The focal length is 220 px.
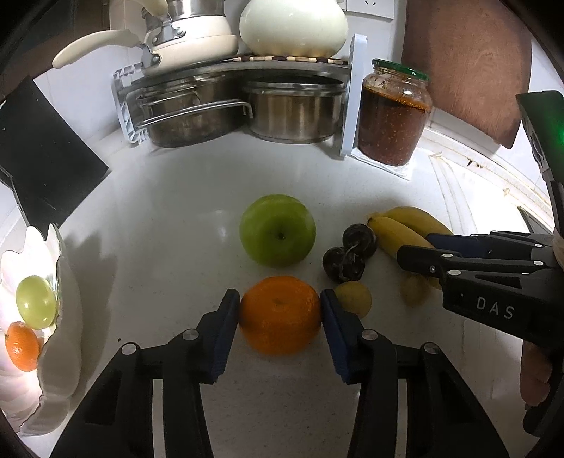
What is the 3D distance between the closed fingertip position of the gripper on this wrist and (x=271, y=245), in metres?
0.03

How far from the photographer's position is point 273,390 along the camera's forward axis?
0.337 ft

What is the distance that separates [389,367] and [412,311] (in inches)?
3.91

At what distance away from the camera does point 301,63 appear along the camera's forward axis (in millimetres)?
179

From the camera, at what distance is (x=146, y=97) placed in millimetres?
239

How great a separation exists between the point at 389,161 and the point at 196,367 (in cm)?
30.7

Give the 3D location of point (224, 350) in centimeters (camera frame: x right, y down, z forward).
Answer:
(-2.3, 4.6, 8.0)

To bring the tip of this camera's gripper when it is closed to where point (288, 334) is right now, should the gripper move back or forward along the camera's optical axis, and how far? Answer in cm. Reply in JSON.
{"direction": "back", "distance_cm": 3.6}

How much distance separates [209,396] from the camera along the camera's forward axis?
0.321ft

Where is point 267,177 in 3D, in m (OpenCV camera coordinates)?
(-0.014, -0.070, 0.238)

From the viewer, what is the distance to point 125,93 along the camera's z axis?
23.5 cm

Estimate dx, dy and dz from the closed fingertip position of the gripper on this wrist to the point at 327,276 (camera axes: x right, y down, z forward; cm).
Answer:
(3.5, -0.8, 2.4)

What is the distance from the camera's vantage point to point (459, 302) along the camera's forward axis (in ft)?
0.22

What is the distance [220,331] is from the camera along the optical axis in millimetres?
79

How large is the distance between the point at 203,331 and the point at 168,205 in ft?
0.56

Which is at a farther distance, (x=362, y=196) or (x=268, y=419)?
(x=362, y=196)

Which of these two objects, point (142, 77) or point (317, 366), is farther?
point (142, 77)

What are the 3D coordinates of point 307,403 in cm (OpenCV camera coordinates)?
(1.6, 9.4, 9.7)

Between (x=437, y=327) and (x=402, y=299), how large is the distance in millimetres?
39

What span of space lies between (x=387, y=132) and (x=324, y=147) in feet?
0.32

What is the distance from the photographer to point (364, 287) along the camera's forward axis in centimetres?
12.5

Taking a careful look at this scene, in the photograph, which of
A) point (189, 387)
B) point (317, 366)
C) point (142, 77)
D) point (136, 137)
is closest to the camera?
point (189, 387)

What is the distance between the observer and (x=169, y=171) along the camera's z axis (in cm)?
25.4

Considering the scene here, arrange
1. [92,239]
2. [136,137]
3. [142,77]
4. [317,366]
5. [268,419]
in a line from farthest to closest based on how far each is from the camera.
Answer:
[136,137]
[142,77]
[92,239]
[317,366]
[268,419]

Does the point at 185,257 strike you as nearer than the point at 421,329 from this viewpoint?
No

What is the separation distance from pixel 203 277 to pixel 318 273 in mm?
85

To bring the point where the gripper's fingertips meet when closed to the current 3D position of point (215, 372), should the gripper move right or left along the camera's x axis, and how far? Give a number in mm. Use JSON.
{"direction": "left", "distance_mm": 23}
